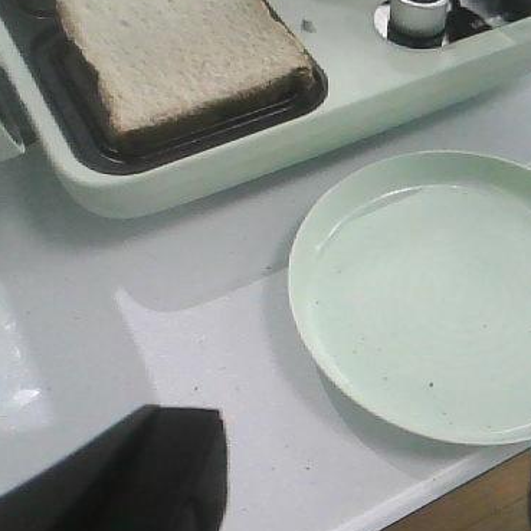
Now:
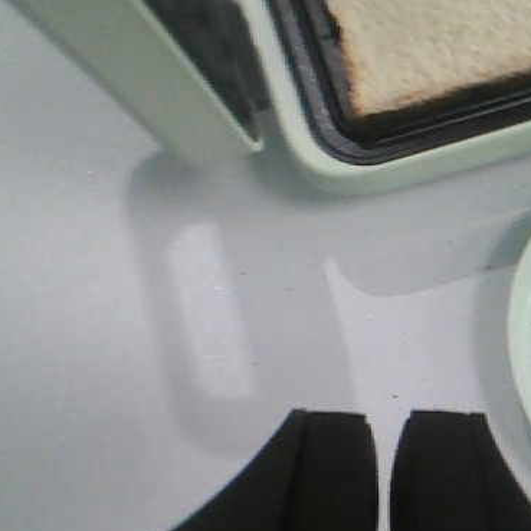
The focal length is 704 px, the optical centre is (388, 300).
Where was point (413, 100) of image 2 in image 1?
[168, 115]
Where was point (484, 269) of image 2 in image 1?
[268, 271]
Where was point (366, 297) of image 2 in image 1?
[159, 311]
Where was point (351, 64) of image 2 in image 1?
[110, 96]
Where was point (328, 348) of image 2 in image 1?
[126, 361]
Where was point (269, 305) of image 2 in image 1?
[61, 335]
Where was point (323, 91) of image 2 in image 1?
[86, 126]
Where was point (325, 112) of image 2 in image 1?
[90, 141]
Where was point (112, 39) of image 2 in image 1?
out of view
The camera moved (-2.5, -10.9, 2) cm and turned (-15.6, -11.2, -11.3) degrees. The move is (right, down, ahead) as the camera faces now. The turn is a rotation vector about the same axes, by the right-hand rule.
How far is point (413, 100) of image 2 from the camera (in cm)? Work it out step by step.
Same point in image 1: (168, 115)
Lens distortion: small
With the camera's turn undone = (168, 115) rotated by (15.6, 11.2, 11.3) degrees = (358, -130)
Disparity in y = -130 − 100 = -230 px
Pixels from centre = -130 − 300 = -430 px
Depth = (focal length × move down − pixels from centre × move ahead) ÷ disparity = (704 × (-10.9) − (-430) × 2) ÷ (-230) = (-7673.6 − (-860)) ÷ (-230) = -6813.6 ÷ (-230) = 29.6 cm
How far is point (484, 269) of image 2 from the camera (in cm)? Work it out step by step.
Same point in image 1: (268, 271)
Lens distortion: small
With the camera's turn undone = (268, 271) rotated by (15.6, 11.2, 11.3) degrees = (432, 64)
Disparity in y = 64 − 269 = -205 px
Pixels from centre = 64 − 300 = -236 px
Depth = (focal length × move down − pixels from centre × move ahead) ÷ disparity = (704 × (-10.9) − (-236) × 2) ÷ (-205) = (-7673.6 − (-472)) ÷ (-205) = -7201.6 ÷ (-205) = 35.1 cm
